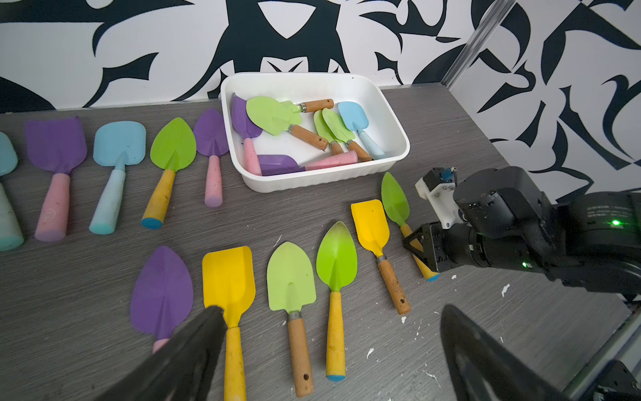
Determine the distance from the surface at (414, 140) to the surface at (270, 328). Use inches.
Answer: 20.5
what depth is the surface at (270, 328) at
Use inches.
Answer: 12.5
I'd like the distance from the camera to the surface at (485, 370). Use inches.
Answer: 2.7
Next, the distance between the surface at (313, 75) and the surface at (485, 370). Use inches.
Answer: 21.3
